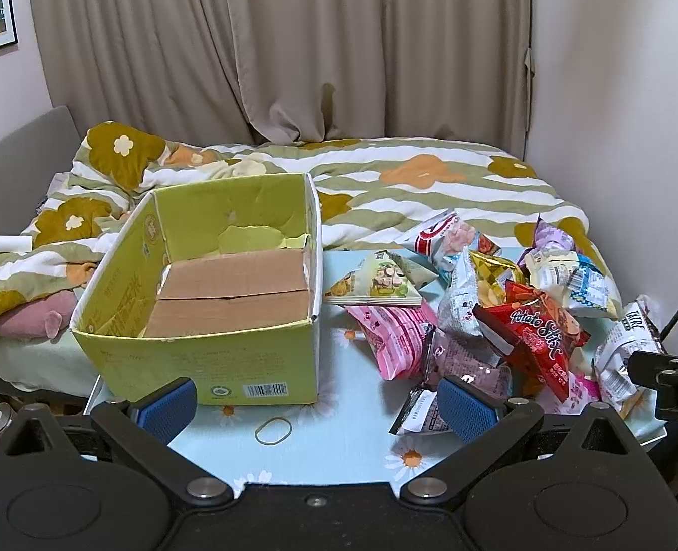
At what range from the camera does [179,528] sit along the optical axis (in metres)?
0.046

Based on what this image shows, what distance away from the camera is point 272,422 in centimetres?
37.8

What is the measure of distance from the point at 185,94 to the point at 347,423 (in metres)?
1.581

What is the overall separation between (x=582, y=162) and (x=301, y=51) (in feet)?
3.808

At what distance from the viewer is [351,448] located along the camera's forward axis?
1.155ft

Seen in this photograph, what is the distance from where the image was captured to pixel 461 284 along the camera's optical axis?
40.3cm

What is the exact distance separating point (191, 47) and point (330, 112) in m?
0.671

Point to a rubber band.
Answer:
(273,431)

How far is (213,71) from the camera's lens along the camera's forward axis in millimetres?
1361

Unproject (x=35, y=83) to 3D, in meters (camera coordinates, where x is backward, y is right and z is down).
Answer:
(-1.125, -1.377, -0.924)

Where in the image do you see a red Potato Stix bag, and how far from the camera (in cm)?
(538, 333), 30.7 cm

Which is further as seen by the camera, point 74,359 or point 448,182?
point 448,182

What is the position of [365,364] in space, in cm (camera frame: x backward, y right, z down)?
(-43.9, 3.2, 10.6)

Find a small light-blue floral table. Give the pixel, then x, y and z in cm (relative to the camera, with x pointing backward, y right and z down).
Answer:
(342,448), at (-35.1, 0.5, 17.5)

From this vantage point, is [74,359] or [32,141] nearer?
[74,359]

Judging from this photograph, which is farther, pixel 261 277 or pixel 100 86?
pixel 100 86

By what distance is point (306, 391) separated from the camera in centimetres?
37.5

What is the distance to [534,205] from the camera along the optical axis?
1.059 metres

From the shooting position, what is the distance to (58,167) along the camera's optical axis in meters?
1.237

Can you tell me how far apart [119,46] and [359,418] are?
1.745 m

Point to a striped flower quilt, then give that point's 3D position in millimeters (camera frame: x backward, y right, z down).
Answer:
(422, 182), at (-1169, 273, -300)

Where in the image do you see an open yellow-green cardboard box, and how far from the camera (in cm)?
(202, 348), 31.4 cm
